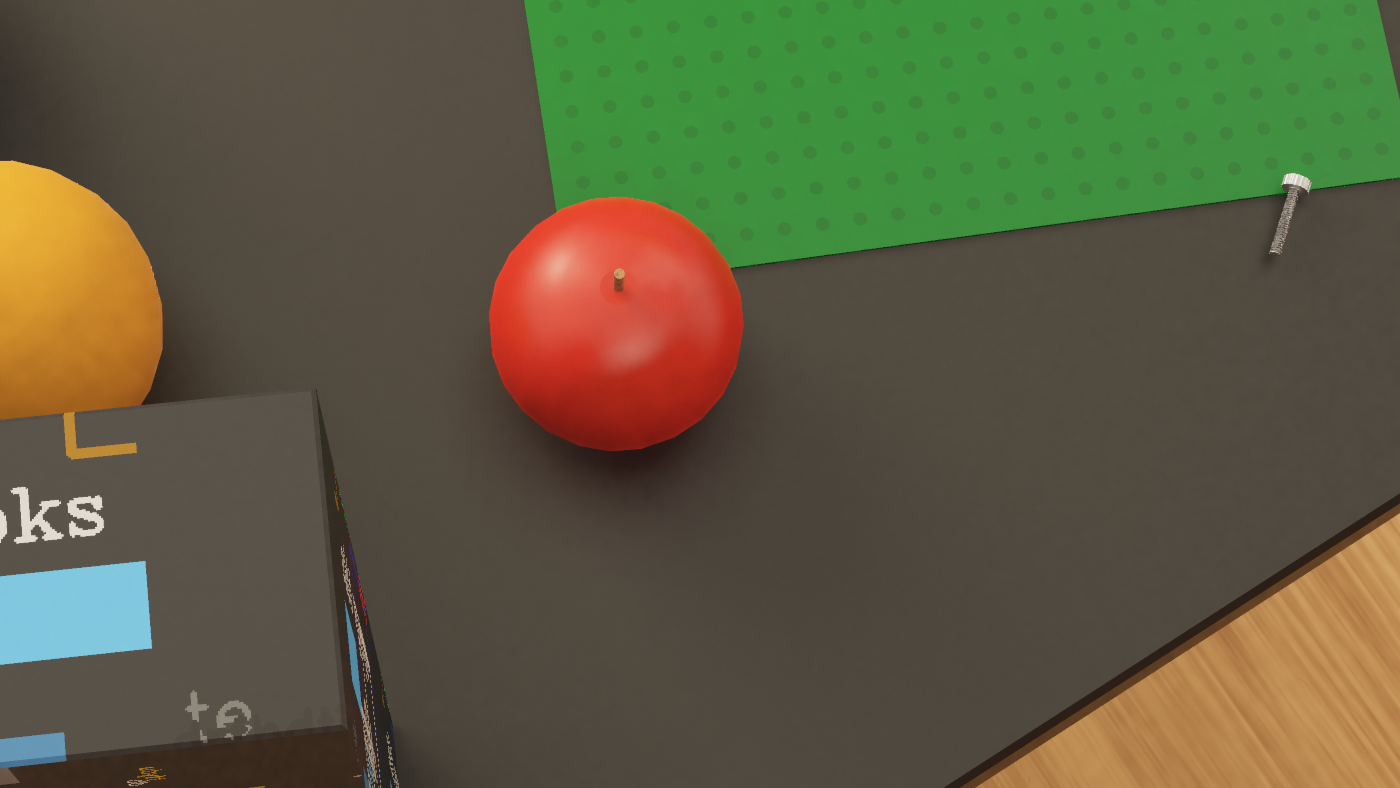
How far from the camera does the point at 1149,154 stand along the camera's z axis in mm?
873

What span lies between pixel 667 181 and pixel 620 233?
0.07 meters

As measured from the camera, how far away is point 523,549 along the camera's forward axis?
2.748ft

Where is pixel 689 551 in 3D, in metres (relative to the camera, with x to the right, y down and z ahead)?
(-0.003, 0.039, 0.839)

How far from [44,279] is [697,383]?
15.3 centimetres

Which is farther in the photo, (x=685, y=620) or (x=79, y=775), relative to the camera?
(x=685, y=620)

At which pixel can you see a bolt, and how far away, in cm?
[1293,190], 86.7 cm

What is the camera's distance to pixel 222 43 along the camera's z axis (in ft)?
2.86

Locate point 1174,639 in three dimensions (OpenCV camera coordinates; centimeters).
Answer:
(11.7, 6.0, 83.8)

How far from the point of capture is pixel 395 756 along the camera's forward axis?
32.23 inches

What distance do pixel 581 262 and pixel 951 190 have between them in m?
0.12

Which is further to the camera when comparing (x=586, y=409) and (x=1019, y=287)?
(x=1019, y=287)

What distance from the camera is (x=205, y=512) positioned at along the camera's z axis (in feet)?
1.79

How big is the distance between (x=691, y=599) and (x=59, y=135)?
0.654 ft

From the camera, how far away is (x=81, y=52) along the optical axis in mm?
870

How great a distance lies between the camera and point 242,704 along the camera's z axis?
1.760 feet

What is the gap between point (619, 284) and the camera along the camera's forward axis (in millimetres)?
791

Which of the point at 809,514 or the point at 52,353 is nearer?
the point at 52,353
